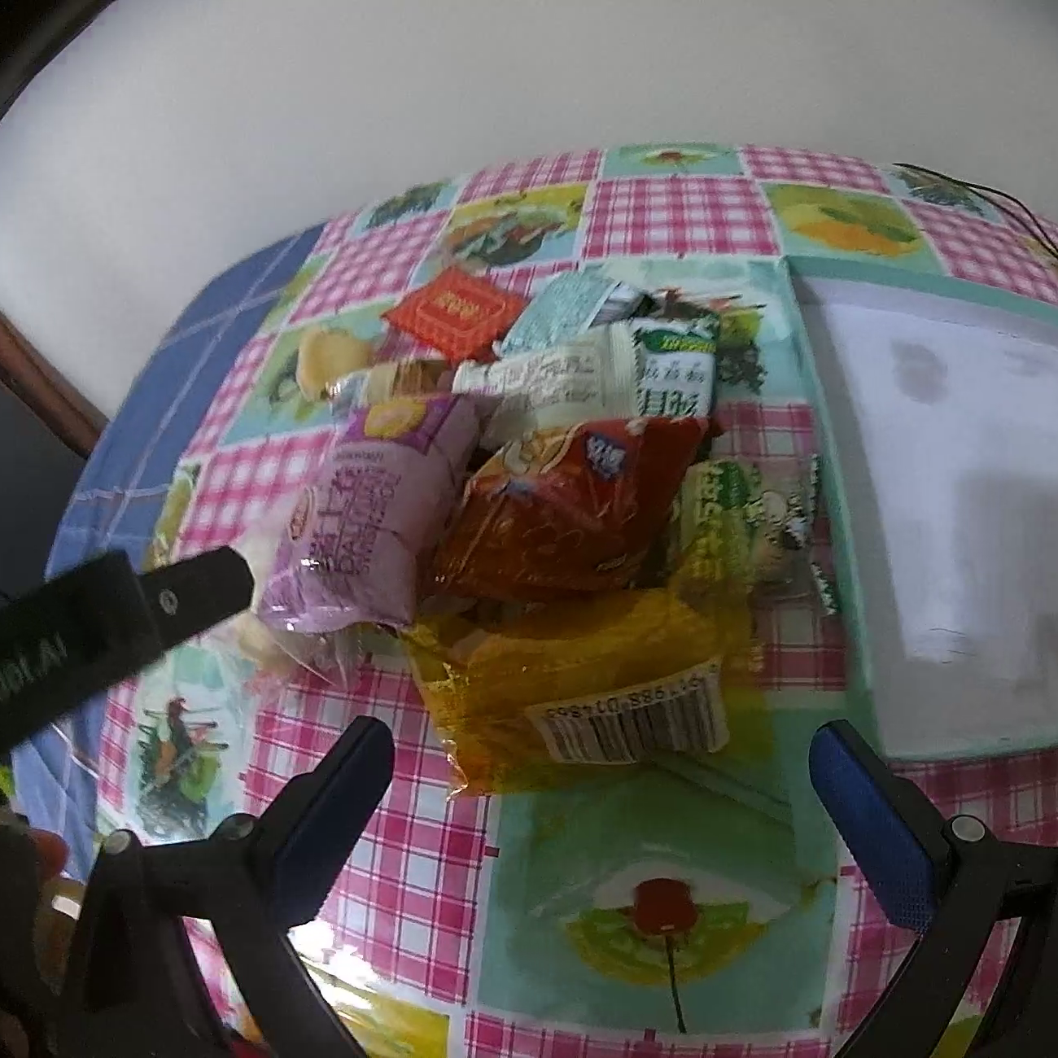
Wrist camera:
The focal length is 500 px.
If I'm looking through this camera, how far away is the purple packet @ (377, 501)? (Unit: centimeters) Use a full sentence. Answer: In camera coordinates, the purple packet @ (377, 501) has a depth of 13.4 cm.
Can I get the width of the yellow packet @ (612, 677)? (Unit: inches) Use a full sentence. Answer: Side to side, the width of the yellow packet @ (612, 677) is about 1.8 in.
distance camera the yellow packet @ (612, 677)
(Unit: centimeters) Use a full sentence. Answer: In this image, the depth of the yellow packet @ (612, 677) is roughly 12.1 cm.
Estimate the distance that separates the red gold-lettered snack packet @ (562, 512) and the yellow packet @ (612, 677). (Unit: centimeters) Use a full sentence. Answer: The vector from the red gold-lettered snack packet @ (562, 512) to the yellow packet @ (612, 677) has a length of 4.4 cm.
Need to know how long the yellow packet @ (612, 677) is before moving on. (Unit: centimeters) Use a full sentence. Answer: At its longest, the yellow packet @ (612, 677) measures roughly 9.2 cm.
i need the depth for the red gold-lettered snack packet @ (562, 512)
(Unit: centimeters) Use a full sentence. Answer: The estimated depth of the red gold-lettered snack packet @ (562, 512) from the camera is 13.0 cm.
